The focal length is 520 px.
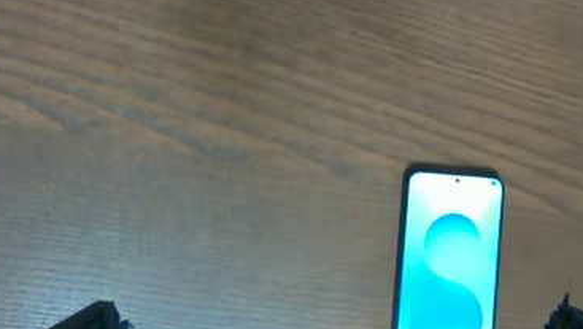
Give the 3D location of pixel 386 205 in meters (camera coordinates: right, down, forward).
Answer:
(0.065, 0.028, 0.345)

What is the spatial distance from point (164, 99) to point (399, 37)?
6.31 inches

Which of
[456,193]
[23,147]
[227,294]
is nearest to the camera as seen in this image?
[23,147]

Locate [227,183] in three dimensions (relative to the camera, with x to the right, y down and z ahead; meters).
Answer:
(-0.038, 0.012, 0.324)

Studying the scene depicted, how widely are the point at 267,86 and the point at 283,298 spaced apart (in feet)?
0.440

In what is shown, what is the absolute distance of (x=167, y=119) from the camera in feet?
1.038

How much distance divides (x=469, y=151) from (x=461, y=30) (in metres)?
0.087

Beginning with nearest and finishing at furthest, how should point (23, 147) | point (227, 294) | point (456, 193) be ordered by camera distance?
point (23, 147) → point (227, 294) → point (456, 193)

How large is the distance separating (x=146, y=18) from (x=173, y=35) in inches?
0.72

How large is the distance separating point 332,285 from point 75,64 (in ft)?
0.674

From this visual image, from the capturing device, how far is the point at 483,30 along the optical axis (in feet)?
1.185

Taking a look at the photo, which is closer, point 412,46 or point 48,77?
point 48,77

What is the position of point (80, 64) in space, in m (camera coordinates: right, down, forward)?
(-0.120, -0.058, 0.307)

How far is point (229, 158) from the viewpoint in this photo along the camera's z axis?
32.4 cm

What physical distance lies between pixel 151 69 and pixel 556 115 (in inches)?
11.45

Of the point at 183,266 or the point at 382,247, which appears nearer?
the point at 183,266

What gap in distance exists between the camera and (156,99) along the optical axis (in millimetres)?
315

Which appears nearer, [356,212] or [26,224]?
[26,224]

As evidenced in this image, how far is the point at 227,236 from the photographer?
12.75 inches

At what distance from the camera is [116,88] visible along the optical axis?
1.019 ft

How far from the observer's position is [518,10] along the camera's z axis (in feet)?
1.205

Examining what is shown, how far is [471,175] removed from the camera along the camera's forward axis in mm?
351

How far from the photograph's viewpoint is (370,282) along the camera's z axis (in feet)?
1.125
